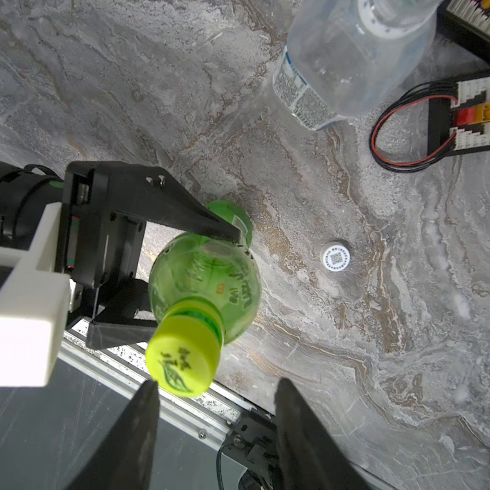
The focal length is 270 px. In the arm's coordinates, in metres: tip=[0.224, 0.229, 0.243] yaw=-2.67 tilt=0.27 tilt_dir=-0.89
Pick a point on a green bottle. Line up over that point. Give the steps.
Green bottle: at (221, 262)
Spot straight below the gripper: (222, 363)
Gap right in the picture ≈ -0.003 m
Gap up in the picture ≈ 0.029 m
Picture right, in the arm's axes = (cos(yaw), sin(yaw)) = (cos(-2.67), sin(-2.67)) = (-0.891, -0.454)
Picture up, in the arm's axes = (-sin(yaw), cos(yaw)) = (0.454, -0.891)
Move = gap right · picture right + gap up · picture up = -0.003 · (-0.891, -0.454) + 0.029 · (0.454, -0.891) = (0.016, -0.024) m
New position = tip + move = (0.224, 0.229) + (0.016, -0.024) = (0.240, 0.205) m
Distance to move = √(0.016² + (-0.024)²) = 0.029 m
Already lined up (within 0.02 m)? 0.029 ≥ 0.02, so no
